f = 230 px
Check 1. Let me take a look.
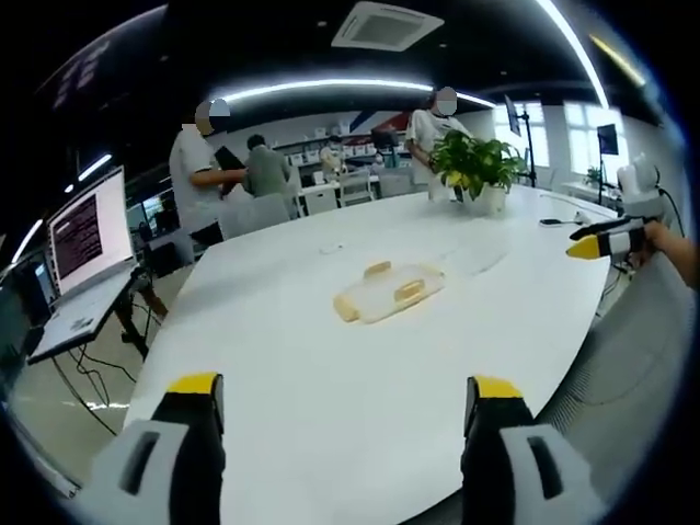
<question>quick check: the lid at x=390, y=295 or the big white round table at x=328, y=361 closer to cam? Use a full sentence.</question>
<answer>The nearer to the camera, of the lid at x=390, y=295 and the big white round table at x=328, y=361, is the big white round table.</answer>
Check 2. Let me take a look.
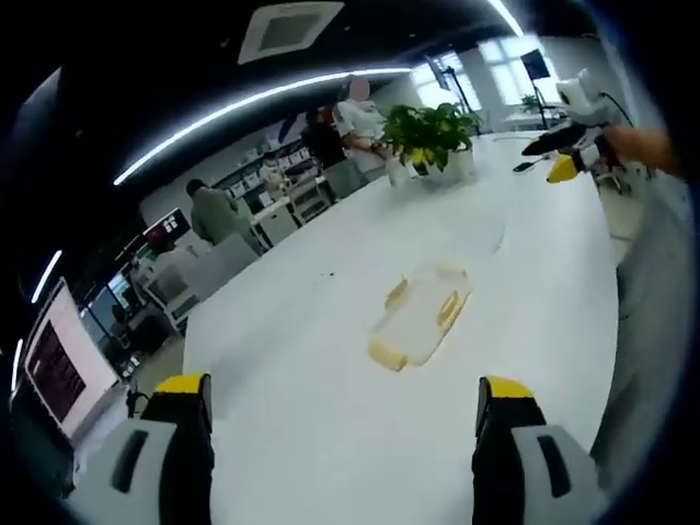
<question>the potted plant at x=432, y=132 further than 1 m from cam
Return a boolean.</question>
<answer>false</answer>
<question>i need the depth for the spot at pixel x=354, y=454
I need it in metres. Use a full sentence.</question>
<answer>The depth of the spot at pixel x=354, y=454 is 0.191 m.</answer>
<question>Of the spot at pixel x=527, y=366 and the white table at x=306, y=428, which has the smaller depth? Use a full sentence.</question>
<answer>Checking the spot at pixel x=527, y=366 against the white table at x=306, y=428, the one with less depth is the spot at pixel x=527, y=366.</answer>
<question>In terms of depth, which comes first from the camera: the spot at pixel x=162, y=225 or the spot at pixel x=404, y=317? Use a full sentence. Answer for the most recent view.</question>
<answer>In the comparison between the spot at pixel x=162, y=225 and the spot at pixel x=404, y=317, the closer to the camera is the spot at pixel x=404, y=317.</answer>
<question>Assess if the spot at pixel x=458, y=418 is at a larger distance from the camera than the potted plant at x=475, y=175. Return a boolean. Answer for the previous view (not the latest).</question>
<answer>false</answer>
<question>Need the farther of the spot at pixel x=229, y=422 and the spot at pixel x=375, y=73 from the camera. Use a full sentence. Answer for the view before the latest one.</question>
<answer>Between the spot at pixel x=229, y=422 and the spot at pixel x=375, y=73, the greater distance from the camera belongs to the spot at pixel x=375, y=73.</answer>
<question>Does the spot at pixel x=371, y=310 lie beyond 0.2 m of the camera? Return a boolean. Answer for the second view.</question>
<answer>true</answer>
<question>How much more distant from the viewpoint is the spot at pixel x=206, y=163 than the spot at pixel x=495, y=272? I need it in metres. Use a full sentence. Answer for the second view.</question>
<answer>From the camera, the spot at pixel x=206, y=163 is more distant than the spot at pixel x=495, y=272 by 4.037 m.</answer>
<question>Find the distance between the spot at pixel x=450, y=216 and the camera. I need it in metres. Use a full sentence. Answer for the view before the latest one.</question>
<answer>The camera sees the spot at pixel x=450, y=216 at a depth of 0.793 m.</answer>
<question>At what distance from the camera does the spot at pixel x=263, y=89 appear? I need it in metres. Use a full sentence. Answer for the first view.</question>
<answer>The estimated depth of the spot at pixel x=263, y=89 from the camera is 3.052 m.</answer>
